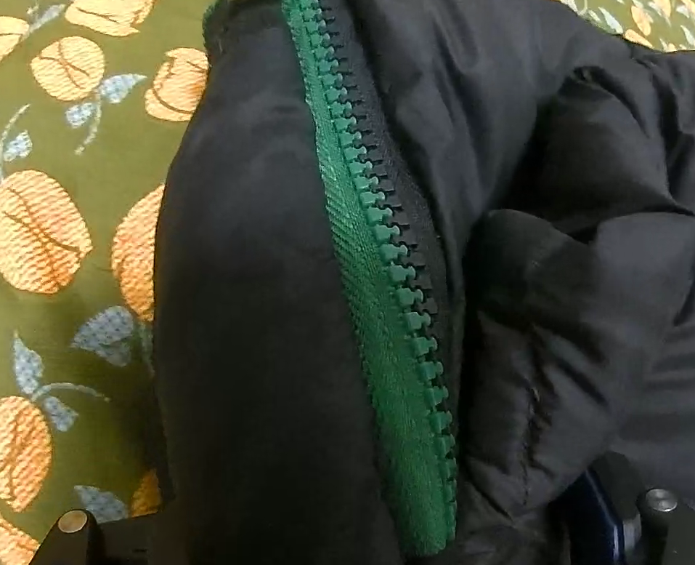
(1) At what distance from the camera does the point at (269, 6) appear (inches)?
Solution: Roughly 3.2 in
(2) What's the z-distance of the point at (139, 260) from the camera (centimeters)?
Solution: Roughly 12.4 cm
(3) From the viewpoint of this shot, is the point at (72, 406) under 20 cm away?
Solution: Yes
